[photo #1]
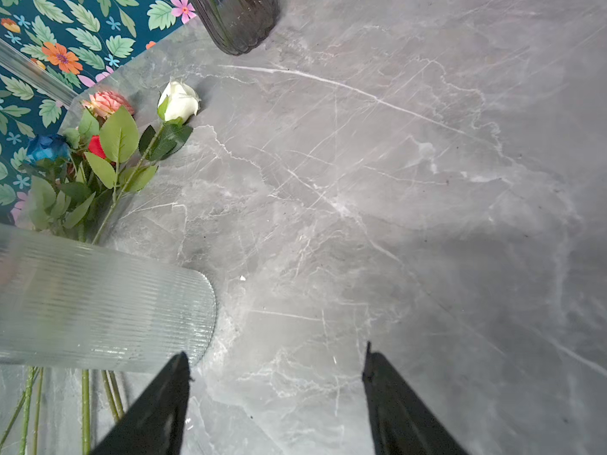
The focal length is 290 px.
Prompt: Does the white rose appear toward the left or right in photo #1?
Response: Left.

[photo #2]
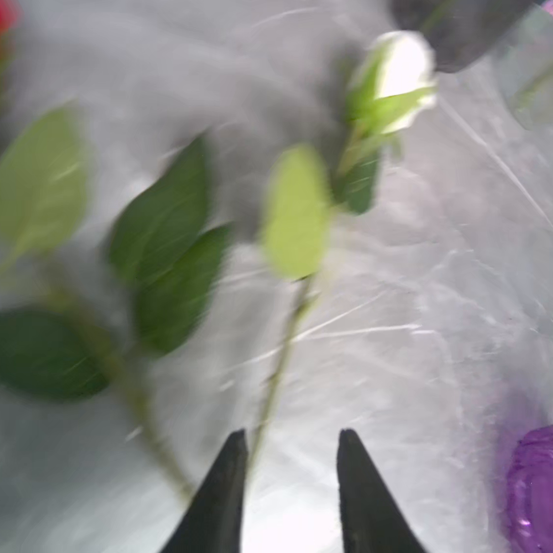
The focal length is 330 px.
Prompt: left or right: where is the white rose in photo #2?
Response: Right.

